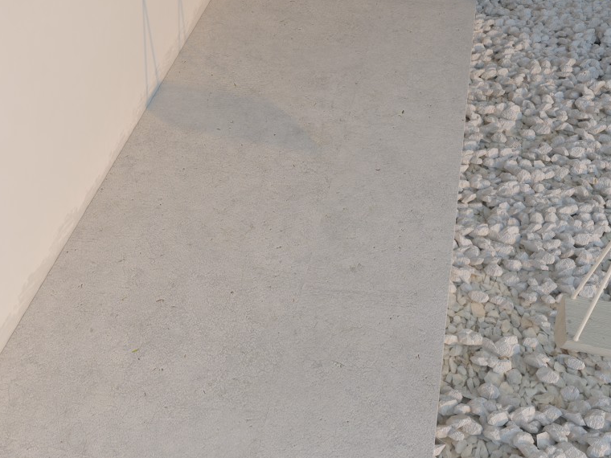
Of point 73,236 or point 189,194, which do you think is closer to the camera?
point 73,236

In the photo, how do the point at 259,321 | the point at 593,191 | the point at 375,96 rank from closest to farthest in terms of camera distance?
1. the point at 259,321
2. the point at 593,191
3. the point at 375,96

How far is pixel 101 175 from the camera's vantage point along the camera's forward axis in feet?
7.15

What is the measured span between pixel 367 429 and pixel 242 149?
3.55 ft

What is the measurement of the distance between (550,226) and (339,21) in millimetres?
1289

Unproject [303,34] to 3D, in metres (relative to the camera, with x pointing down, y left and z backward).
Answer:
(-0.76, 0.01, -2.90)

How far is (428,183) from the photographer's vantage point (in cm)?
231

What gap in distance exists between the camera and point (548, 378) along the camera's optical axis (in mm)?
1827

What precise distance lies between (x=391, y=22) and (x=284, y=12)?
44cm

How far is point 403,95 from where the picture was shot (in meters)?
2.65

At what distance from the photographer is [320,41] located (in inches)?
113

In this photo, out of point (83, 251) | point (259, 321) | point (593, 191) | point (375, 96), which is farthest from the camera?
point (375, 96)

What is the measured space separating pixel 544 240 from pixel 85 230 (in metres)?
1.38

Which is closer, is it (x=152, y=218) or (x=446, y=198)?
(x=152, y=218)

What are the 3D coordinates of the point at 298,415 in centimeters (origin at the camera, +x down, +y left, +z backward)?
(44, 2, -166)

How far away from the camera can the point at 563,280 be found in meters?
2.08

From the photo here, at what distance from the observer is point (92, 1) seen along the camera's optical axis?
192 cm

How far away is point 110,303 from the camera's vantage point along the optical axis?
1.86 meters

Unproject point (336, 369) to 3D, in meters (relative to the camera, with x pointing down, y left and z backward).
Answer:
(0.35, -0.08, -1.76)

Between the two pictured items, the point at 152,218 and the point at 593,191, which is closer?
the point at 152,218

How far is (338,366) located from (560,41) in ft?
6.42

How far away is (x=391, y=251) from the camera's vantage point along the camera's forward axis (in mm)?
2076

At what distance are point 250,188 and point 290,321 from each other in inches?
21.0
